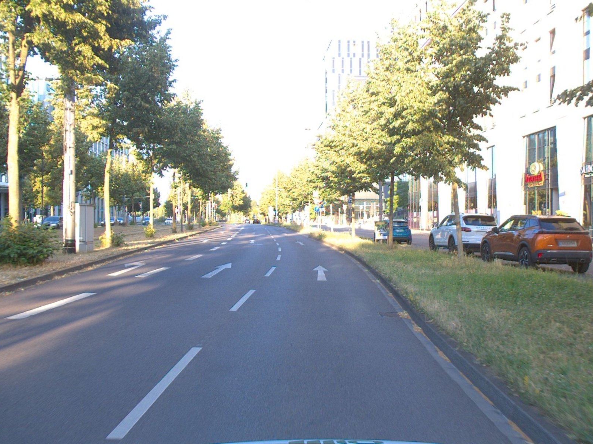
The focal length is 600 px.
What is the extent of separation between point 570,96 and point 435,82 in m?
8.91

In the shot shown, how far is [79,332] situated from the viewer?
7.96m

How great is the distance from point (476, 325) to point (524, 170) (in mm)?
37806

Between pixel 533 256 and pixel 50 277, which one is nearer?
pixel 50 277

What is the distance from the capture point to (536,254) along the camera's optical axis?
15.5m

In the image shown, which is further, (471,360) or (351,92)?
(351,92)

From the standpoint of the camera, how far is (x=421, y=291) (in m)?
11.2

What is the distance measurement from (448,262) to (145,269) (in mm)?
8557

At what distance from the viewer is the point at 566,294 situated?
34.5 feet

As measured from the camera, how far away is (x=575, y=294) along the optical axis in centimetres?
1049

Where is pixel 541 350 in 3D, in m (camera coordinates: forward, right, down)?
(6.27, 2.58, 1.29)

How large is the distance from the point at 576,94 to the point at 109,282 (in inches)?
403

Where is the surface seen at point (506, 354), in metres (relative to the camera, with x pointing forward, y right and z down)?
(6.04, 2.13, 1.28)

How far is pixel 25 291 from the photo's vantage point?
11862mm

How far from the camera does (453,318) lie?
8354mm

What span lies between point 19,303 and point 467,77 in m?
11.4

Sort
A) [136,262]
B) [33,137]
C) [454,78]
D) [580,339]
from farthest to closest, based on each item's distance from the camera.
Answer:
1. [33,137]
2. [136,262]
3. [454,78]
4. [580,339]

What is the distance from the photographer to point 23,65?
15.5 metres

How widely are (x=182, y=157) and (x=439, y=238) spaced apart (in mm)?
16362

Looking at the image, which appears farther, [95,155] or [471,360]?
[95,155]

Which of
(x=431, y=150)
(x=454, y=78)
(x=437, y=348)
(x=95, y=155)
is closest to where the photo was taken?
(x=437, y=348)

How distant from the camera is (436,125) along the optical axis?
51.2 ft

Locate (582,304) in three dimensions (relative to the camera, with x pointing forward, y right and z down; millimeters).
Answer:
(9582, 4597, 1263)
